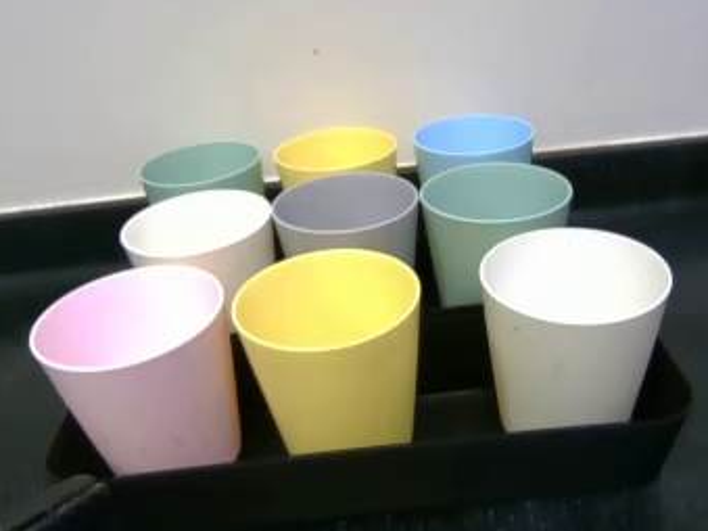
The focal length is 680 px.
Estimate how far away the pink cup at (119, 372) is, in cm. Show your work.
Actual span: about 7.1 cm
Opposite edges: (50, 380), (233, 359)
Span in pixels = sqrt((233 - 50)^2 + (380 - 359)^2) = 184 px
Distance from the camera = focal length * actual span / span in pixels = 680 * 7.1 / 184 = 26.2 cm
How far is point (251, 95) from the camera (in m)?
0.52
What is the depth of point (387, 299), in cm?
31.1
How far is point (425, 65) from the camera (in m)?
0.52
